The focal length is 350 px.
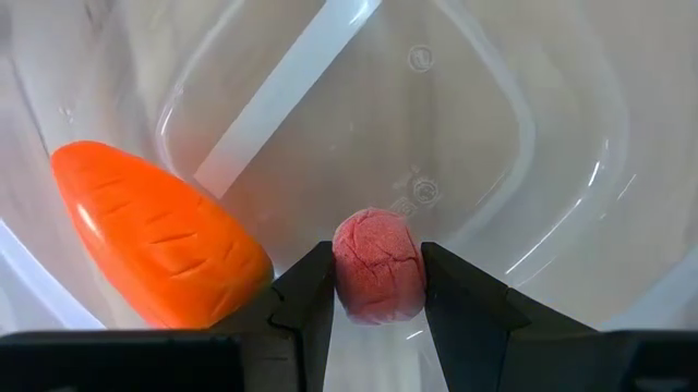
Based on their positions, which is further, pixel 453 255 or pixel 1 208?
pixel 1 208

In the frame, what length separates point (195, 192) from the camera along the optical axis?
0.09 meters

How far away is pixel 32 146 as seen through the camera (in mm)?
133

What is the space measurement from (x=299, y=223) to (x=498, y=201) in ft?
0.23

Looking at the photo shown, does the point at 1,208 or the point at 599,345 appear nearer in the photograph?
the point at 599,345

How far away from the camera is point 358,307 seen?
9.3 centimetres

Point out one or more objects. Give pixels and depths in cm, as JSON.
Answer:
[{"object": "orange carrot", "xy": [158, 250], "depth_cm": 8.2}]

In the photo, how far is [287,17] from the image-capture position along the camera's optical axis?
0.11 m

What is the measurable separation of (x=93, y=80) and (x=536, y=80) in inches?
5.83

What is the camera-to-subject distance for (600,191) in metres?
0.12

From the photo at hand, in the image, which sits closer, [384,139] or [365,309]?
[365,309]

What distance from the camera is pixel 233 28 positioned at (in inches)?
4.45

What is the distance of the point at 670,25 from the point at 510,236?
7.5 centimetres

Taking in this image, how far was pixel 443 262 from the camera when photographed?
0.09m

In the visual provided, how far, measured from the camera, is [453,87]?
11.0 cm

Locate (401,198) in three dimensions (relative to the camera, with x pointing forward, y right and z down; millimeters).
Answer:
(123, 17, 0)

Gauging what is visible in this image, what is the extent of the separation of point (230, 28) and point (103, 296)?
0.12 meters

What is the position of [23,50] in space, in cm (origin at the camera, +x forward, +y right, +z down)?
(12.2, -11.5, -5.2)
